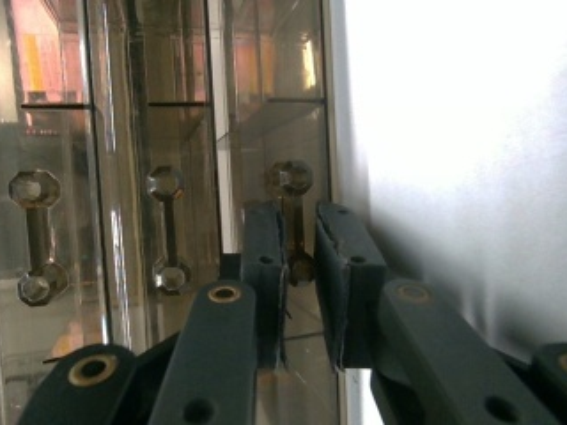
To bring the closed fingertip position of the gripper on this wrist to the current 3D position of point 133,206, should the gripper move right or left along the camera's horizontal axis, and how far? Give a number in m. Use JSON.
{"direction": "left", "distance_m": 0.038}

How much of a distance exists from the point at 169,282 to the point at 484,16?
8.5 centimetres

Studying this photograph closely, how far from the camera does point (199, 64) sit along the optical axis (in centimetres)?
9.7

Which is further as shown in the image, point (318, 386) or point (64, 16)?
point (318, 386)

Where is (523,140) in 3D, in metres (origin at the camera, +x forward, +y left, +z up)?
(0.065, -0.039, 0.012)

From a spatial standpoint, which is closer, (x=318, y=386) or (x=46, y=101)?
(x=46, y=101)

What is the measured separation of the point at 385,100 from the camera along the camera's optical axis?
0.098 meters

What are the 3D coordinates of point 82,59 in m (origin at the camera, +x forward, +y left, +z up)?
(0.088, 0.048, 0.036)

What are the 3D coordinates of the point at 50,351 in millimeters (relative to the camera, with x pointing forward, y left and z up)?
(88, 56, -34)

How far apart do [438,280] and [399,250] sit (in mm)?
11

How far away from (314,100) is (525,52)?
0.051 metres

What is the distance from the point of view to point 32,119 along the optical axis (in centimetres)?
8.5

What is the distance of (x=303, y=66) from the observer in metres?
0.104

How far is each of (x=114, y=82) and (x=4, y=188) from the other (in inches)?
1.39

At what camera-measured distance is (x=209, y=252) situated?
9.7cm

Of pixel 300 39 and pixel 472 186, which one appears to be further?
pixel 300 39

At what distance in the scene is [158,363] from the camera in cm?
5.9

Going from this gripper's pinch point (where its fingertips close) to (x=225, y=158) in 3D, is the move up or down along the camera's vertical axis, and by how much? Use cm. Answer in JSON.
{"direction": "up", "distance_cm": 2.2}

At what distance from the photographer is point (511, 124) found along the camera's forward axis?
0.067 m

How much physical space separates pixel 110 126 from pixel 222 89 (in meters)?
0.030

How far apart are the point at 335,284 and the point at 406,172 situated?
0.035 meters

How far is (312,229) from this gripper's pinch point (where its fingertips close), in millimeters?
14

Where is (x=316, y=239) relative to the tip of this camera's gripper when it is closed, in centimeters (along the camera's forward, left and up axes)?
(-1.9, -0.6, 0.1)

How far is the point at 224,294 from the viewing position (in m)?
0.065

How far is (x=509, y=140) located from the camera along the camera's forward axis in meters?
0.067
